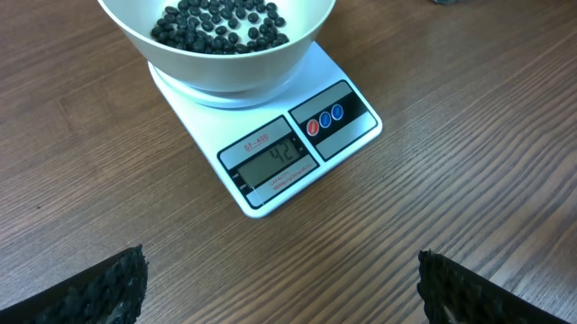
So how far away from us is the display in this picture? 244 millimetres
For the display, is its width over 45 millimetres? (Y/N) N
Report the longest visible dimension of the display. 51 millimetres
